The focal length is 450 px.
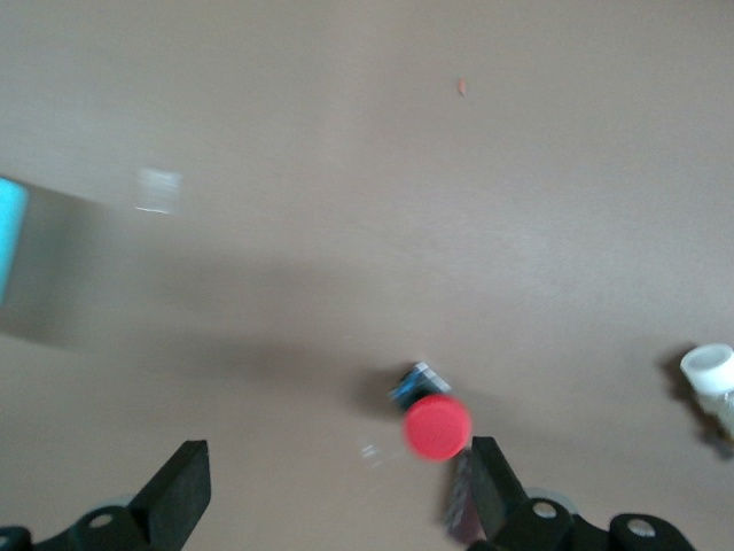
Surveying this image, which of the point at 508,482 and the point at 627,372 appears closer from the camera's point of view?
the point at 508,482

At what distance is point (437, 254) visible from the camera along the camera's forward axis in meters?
0.327

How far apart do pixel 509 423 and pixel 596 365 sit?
0.260 ft

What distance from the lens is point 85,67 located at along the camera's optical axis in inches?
12.24

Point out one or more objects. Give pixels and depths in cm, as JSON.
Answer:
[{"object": "red button", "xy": [437, 428], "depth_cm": 25.3}]

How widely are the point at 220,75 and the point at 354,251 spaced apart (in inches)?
6.20

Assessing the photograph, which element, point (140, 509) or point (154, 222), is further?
point (154, 222)

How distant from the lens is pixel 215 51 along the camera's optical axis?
12.30 inches

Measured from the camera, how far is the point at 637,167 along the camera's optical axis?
0.326 meters

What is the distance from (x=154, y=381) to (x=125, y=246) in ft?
0.333

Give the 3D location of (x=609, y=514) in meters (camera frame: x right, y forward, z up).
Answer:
(0.187, 0.345, -0.183)

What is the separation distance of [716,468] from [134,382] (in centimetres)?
45.0

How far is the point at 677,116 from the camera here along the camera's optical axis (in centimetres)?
32.4

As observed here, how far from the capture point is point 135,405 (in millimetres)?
328

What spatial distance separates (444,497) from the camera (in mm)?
340

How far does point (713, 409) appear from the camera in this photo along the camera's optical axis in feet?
1.046

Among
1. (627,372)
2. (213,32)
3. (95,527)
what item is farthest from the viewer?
(627,372)

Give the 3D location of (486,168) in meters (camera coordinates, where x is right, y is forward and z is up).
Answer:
(0.085, 0.324, 0.082)
